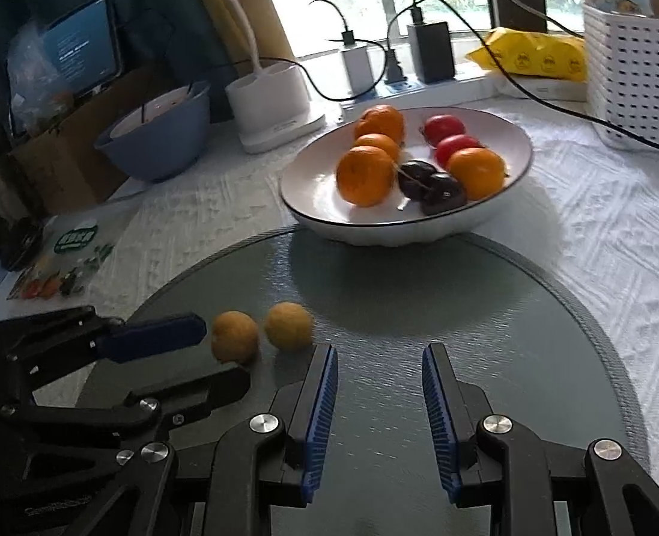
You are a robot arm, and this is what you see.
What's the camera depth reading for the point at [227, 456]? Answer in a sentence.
The z-distance from the camera to the point at [227, 456] is 7.0 cm.
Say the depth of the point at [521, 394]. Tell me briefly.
The point at [521, 394] sits 13.1 cm from the camera.
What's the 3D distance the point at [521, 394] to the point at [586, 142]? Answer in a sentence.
The direct distance between the point at [521, 394] and the point at [586, 142] works out to 23.4 cm.
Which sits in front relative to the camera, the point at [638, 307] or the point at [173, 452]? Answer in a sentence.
Comparing the point at [638, 307] with the point at [173, 452], the nearer to the camera is the point at [173, 452].
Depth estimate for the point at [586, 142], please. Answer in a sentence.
Relative to the camera, the point at [586, 142] sits at a depth of 24.1 cm.
